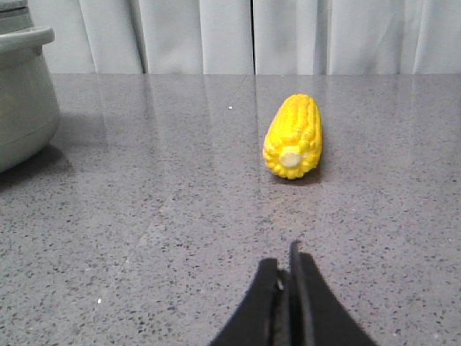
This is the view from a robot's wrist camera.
If this image were projected onto a see-through screen, is the pot @ (28, 99) on the left or right for viewers on the projector's side?
A: right
B: left
B
As a diptych made by cutting this image in two, which panel omits the part of the pot @ (28, 99), left or right?
A: left
B: right
B
